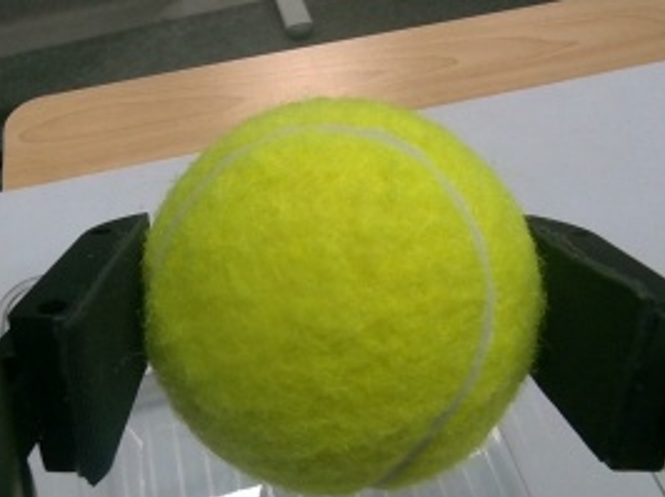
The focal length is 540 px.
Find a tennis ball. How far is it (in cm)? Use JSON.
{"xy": [343, 273], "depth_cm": 7.8}
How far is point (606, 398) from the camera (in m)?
0.084
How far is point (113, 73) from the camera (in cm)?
140.2
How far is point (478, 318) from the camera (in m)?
0.082
